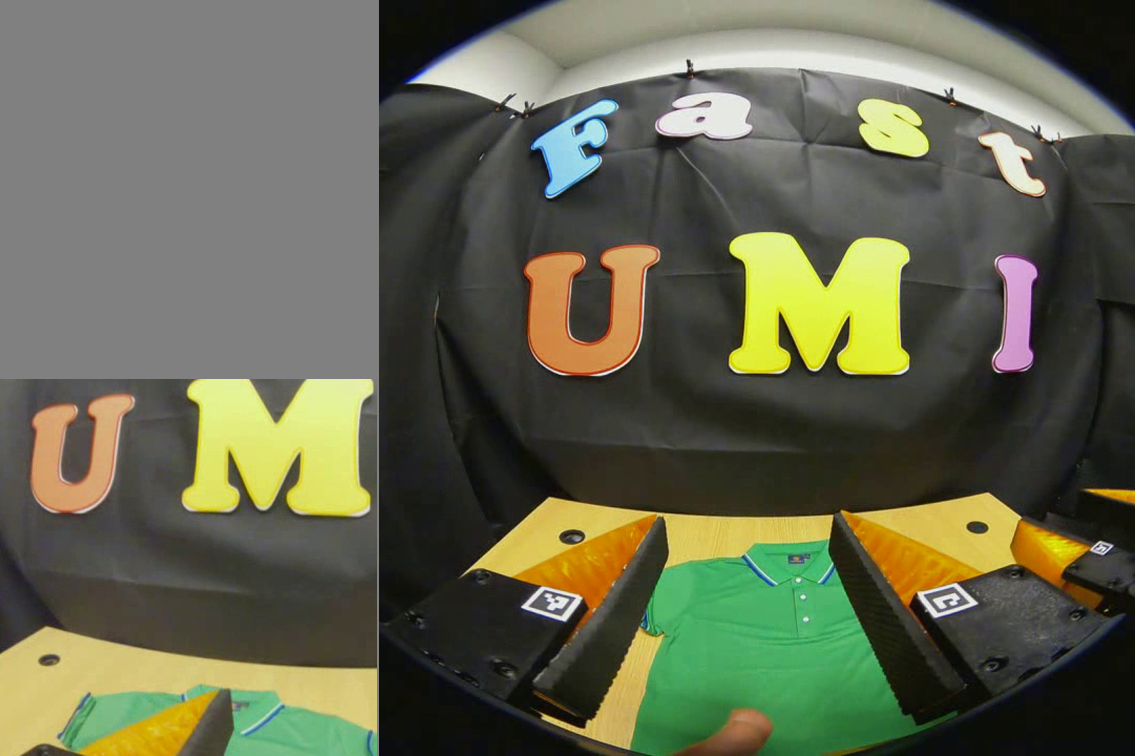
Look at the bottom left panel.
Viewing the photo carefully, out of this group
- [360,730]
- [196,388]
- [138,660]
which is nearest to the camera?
[360,730]

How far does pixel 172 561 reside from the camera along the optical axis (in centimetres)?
68.4

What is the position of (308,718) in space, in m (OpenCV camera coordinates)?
(0.175, 0.286, 0.484)

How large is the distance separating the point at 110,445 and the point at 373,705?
2.566 ft

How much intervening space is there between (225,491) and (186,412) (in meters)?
0.212

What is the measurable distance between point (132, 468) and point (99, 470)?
84mm

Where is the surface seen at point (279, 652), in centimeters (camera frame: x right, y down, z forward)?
(17.8, 20.0, 66.3)

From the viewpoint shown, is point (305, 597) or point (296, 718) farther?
point (305, 597)

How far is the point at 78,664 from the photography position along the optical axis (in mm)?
698

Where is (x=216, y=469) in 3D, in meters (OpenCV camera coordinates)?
(0.045, -0.209, 0.621)

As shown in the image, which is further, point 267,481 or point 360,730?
point 267,481

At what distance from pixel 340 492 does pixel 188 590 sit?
36.1cm

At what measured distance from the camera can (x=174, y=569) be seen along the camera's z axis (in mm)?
684

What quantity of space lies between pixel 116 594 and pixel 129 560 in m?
0.092

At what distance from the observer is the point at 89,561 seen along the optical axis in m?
0.753

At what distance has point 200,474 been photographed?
0.636 m

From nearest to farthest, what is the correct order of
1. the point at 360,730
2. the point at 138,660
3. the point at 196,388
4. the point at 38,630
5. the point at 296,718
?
the point at 360,730, the point at 296,718, the point at 196,388, the point at 138,660, the point at 38,630

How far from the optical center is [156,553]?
0.693 meters

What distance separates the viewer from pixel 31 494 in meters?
0.794

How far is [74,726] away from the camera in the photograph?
0.478 meters

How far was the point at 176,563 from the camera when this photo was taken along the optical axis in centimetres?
68.1

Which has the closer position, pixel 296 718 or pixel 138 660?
pixel 296 718

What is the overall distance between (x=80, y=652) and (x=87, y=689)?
169 mm
